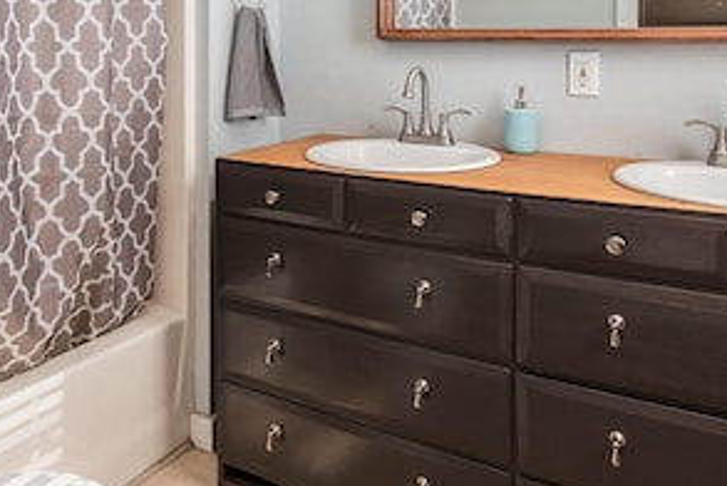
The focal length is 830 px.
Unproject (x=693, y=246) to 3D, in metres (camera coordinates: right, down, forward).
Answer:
(0.56, 0.01, 1.50)

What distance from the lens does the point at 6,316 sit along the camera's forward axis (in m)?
1.82

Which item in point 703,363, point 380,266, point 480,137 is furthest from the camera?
point 480,137

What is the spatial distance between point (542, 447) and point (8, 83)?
4.50 feet

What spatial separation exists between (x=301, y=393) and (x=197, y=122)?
0.83 metres

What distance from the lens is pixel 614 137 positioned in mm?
2094

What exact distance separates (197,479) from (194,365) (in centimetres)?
33

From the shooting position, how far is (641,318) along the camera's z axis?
1.56 m

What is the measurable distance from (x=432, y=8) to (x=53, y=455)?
1.52 m

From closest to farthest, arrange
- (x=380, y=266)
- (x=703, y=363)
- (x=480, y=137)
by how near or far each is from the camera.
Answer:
(x=703, y=363)
(x=380, y=266)
(x=480, y=137)

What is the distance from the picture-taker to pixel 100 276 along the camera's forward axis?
210 cm

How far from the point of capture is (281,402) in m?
2.03

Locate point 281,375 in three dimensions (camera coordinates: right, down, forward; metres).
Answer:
(-0.20, 0.33, 2.00)

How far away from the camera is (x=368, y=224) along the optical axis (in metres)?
1.82

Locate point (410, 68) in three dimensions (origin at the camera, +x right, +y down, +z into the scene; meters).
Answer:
(0.12, -0.48, 2.33)

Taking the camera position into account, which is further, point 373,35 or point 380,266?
point 373,35

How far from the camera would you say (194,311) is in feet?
7.73

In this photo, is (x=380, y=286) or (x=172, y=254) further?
(x=172, y=254)

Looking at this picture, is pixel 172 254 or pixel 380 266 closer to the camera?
pixel 380 266

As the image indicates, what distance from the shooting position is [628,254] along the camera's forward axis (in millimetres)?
1548

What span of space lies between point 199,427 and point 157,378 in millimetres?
245

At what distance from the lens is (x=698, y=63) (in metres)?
1.98

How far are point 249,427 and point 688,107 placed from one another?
1.30 m
